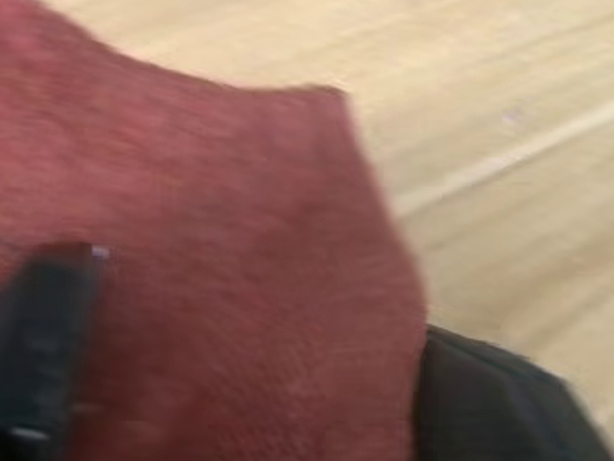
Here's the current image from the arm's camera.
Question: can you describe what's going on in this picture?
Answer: it's a blurry close-up of a piece of soft-looking reddish fabric over a light wooden surface. dark parts poke in at the lower left and lower right, and they look like the gripper's fingers.

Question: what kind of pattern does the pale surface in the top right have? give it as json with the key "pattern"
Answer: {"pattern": "wood grain"}

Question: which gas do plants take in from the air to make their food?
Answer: carbon dioxide

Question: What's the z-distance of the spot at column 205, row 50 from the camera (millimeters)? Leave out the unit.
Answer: 152

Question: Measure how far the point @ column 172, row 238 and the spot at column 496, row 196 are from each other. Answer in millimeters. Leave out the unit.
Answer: 72

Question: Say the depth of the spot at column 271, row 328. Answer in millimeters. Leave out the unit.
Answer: 100

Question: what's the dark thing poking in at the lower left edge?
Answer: it looks like one of the gripper's fingers.

